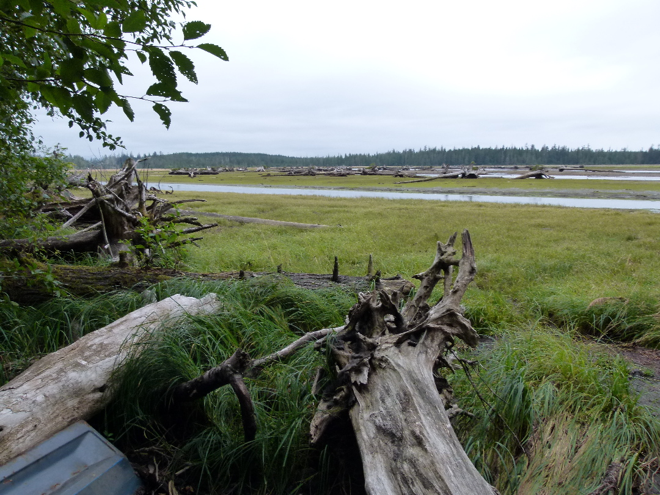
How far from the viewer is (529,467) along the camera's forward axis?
271 cm

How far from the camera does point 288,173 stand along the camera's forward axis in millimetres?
70500

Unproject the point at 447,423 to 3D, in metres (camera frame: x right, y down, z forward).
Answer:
(0.68, 1.02, 2.45)

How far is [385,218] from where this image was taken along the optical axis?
16.3m

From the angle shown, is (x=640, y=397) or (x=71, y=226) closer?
(x=640, y=397)

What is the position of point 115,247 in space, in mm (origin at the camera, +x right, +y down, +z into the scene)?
(-3996, 6, 7902)

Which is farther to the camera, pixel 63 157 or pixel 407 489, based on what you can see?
pixel 63 157

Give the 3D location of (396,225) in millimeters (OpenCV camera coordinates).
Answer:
(2242, -733, 14320)

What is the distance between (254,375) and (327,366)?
568 mm

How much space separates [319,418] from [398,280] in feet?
11.1

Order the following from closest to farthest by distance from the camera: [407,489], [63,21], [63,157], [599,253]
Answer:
[407,489], [63,21], [63,157], [599,253]

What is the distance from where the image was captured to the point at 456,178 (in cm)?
4541

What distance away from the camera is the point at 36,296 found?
4.87 metres

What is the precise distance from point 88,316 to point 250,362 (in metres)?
2.55

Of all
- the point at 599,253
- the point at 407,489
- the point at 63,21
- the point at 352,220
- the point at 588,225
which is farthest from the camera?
the point at 352,220

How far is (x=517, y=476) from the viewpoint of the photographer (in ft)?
8.54

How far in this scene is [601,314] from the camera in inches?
232

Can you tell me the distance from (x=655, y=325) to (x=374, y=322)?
4.27m

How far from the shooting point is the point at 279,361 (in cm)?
362

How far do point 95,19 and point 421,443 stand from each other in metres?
2.40

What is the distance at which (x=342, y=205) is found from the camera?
2162 cm

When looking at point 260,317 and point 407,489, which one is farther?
point 260,317

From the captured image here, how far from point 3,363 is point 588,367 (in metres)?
5.34
